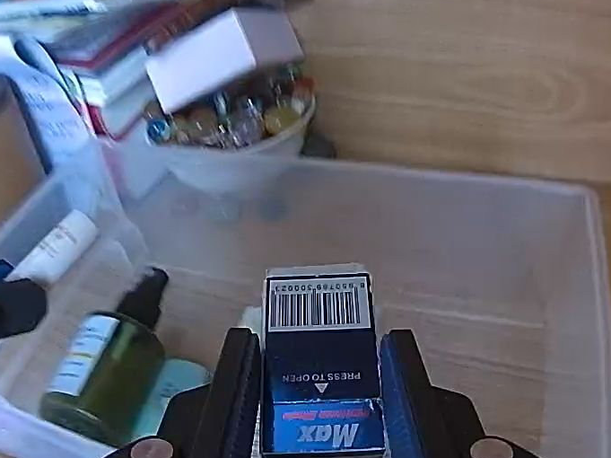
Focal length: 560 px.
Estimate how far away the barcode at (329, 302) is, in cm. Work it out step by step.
True size ≈ 2.4 cm
Opposite edges: (269, 304), (368, 302)
Apparent size = sqrt((368 - 269)^2 + (304 - 302)^2) = 99 px
Distance from the camera = focal length * true size / apparent size = 560 * 2.4 / 99 = 13.6 cm
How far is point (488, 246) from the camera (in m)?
0.247
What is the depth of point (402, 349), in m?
0.106
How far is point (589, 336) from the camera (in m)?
0.171
